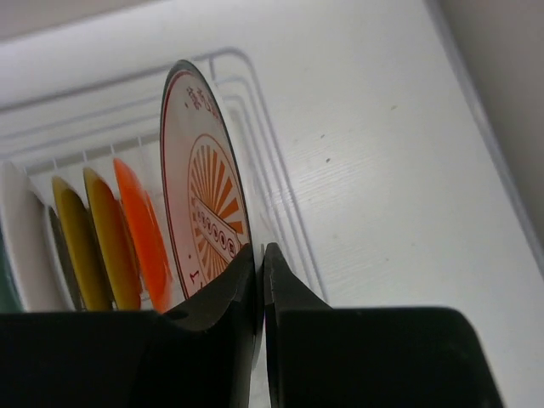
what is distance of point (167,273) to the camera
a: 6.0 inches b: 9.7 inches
b
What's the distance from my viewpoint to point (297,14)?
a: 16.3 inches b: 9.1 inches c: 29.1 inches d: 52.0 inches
a
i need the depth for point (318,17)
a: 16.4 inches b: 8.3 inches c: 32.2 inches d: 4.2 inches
a
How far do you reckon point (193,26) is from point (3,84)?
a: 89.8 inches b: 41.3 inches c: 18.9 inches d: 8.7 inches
d
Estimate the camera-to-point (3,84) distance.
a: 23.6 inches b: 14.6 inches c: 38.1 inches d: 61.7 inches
b
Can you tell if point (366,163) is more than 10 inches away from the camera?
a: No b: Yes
b
